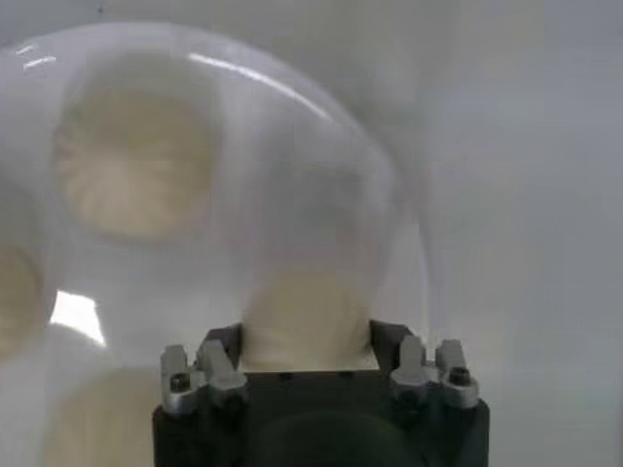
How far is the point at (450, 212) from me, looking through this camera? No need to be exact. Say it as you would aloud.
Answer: Twenty-eight centimetres
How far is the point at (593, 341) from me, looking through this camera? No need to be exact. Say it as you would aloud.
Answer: Thirty-one centimetres
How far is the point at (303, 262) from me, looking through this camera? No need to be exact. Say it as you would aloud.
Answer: Twenty-six centimetres
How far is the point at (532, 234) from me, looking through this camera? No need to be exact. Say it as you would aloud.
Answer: Thirty centimetres
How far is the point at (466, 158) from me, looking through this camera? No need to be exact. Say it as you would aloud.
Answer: Twenty-nine centimetres
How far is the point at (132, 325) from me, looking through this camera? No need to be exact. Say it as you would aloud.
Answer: Twenty-four centimetres
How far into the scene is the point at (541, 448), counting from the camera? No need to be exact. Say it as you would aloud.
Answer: Thirty centimetres
